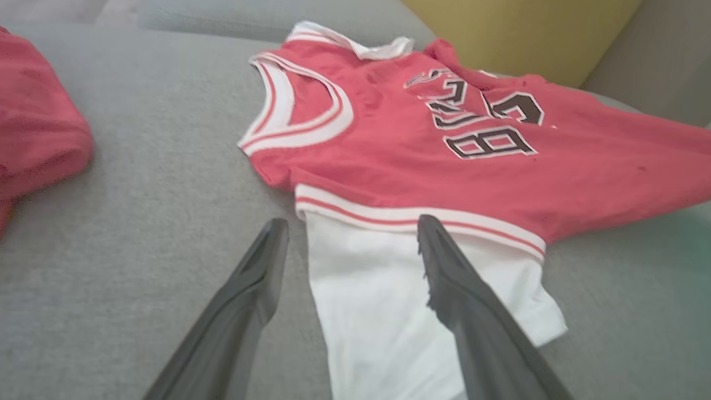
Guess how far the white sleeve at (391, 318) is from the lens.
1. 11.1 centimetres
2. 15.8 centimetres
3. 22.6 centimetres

2

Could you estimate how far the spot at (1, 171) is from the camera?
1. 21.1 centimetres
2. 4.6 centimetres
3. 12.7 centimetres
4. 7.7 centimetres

3

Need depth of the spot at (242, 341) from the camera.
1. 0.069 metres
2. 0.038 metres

1

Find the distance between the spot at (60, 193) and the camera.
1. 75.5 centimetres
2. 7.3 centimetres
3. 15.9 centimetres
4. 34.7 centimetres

3

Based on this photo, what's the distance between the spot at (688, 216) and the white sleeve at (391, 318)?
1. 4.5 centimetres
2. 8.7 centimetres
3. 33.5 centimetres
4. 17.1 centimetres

3

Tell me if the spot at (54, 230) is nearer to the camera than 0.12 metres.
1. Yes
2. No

2

